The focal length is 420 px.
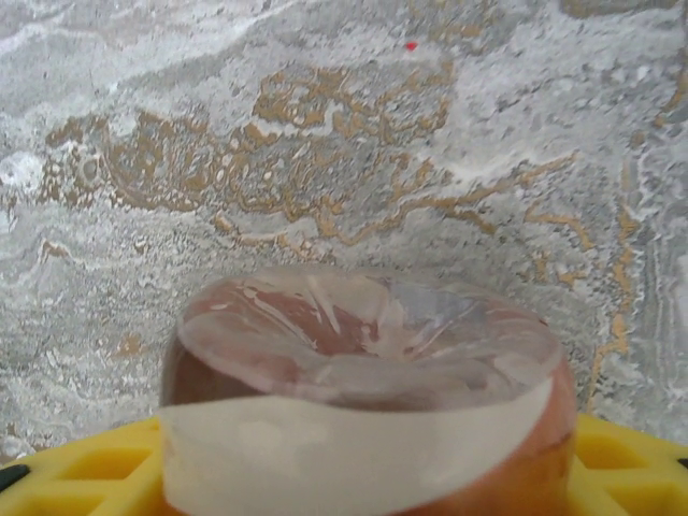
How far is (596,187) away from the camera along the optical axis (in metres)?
0.090

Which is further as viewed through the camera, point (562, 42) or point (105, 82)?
point (105, 82)

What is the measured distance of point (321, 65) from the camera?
10.4 cm

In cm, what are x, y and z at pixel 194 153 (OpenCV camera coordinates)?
(-4.1, -2.9, 11.4)

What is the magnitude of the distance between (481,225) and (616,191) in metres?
0.029

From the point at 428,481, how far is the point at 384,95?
83 millimetres

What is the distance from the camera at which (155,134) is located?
0.117 m

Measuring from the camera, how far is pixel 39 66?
0.413 ft

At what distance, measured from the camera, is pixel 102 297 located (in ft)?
0.402

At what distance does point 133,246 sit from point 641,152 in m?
0.128

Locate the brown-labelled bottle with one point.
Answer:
(366, 366)

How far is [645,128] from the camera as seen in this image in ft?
0.287

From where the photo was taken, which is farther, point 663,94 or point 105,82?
point 105,82

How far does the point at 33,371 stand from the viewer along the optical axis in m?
0.130

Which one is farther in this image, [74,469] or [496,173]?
[496,173]

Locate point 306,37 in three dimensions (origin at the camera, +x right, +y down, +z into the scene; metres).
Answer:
(-0.010, -0.056, 0.105)

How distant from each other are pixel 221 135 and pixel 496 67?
0.070 m

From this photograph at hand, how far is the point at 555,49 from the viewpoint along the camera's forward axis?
0.091m
